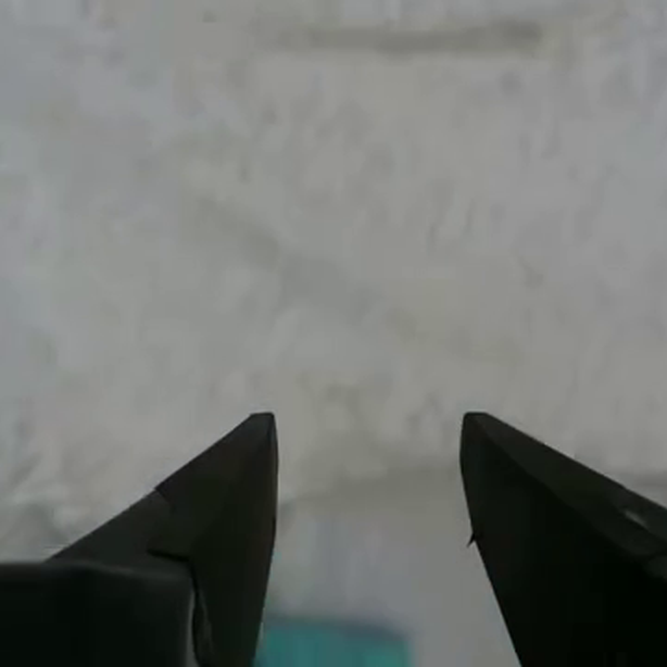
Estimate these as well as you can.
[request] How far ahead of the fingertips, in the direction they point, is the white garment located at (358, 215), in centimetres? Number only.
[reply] 19.8
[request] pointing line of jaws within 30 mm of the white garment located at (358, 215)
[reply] Yes
